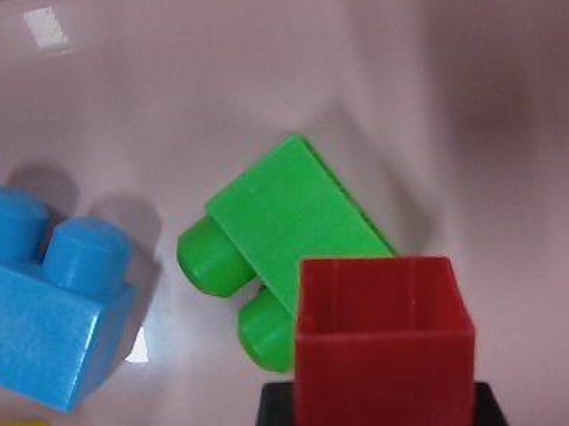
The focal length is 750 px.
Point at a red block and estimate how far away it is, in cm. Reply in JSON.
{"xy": [383, 391], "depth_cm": 13.2}
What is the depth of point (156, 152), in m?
0.27
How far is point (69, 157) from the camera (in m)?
0.27
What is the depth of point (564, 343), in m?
0.27
